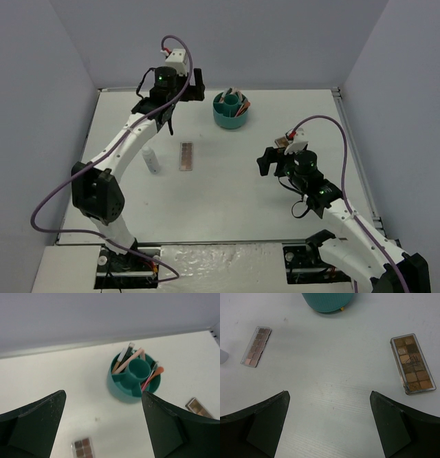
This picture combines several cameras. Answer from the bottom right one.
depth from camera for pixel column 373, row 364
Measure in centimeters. 30.6 centimeters
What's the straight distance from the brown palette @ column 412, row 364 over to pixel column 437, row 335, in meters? 0.091 meters
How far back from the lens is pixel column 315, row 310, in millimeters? 397 millimeters
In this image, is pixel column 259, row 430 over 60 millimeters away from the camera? Yes
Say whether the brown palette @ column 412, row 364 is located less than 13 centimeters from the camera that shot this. No
